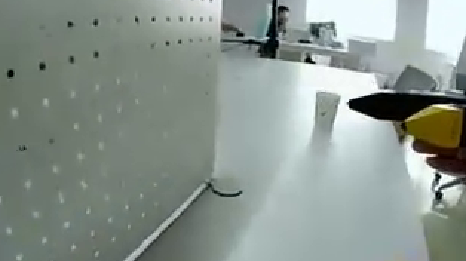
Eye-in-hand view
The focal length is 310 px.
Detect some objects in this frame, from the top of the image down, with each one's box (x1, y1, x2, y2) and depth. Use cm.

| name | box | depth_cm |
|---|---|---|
| gray office chair | [390, 65, 438, 92] | 89.5 |
| white cup | [315, 90, 340, 130] | 74.0 |

